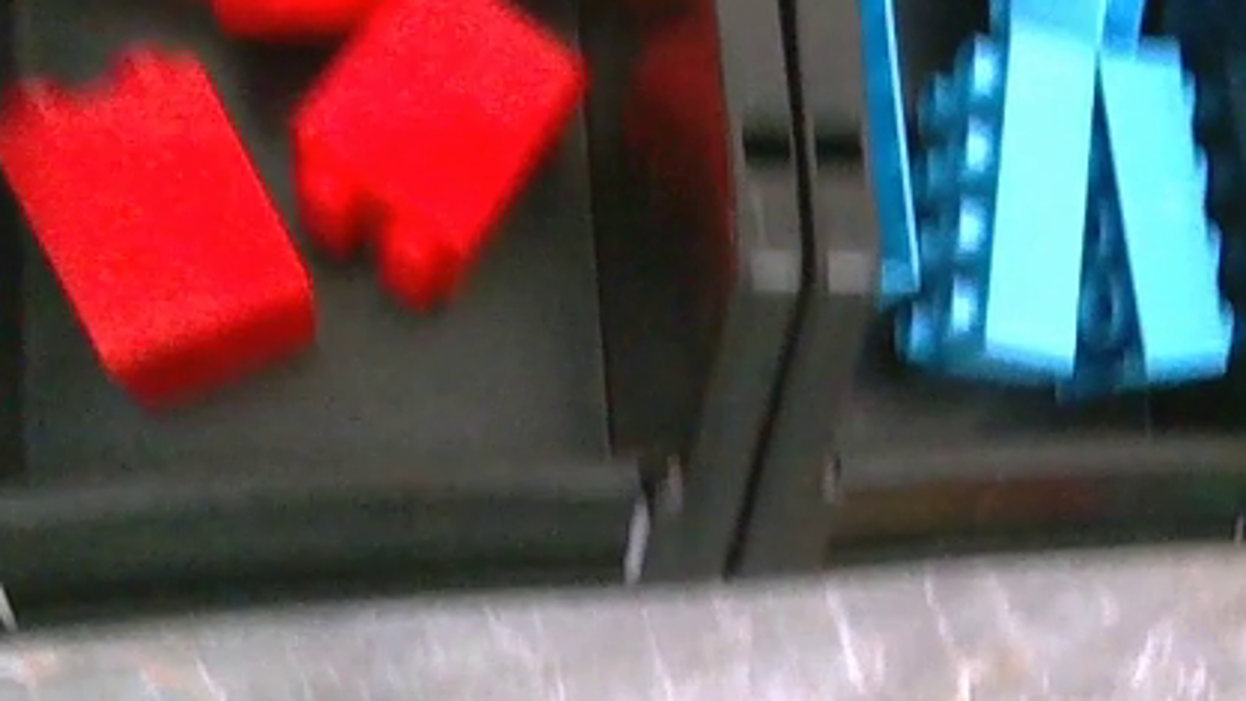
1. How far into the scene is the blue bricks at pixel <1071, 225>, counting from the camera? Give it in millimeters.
about 219 mm
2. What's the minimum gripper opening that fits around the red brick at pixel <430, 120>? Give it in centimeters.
about 3.4 cm
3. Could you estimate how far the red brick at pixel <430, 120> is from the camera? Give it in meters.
about 0.186 m
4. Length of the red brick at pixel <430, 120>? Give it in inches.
about 2.0 in
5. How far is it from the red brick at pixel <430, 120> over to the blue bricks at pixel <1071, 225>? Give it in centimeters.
about 11.7 cm
